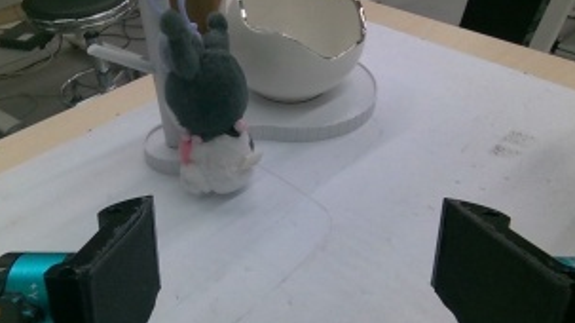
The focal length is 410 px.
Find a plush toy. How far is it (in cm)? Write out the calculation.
Pixel: (204, 84)
Opposite edges: (195, 32), (224, 193)
Size in pixels = sqrt((224 - 195)^2 + (193 - 32)^2) = 164 px
Real size ≈ 11.1 cm
Depth = focal length * real size / size in pixels = 410 * 11.1 / 164 = 27.8 cm
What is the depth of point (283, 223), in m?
0.302
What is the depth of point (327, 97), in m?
0.397
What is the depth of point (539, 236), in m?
0.292
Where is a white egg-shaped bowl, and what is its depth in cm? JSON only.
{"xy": [296, 18], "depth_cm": 40.7}
